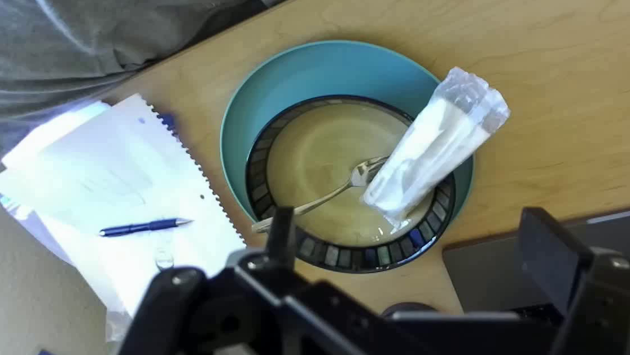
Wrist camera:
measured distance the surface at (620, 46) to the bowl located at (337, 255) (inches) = 12.7
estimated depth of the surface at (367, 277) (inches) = 20.9
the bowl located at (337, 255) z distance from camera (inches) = 17.8
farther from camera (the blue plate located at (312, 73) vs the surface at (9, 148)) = surface at (9, 148)
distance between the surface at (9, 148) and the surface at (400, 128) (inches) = 19.5
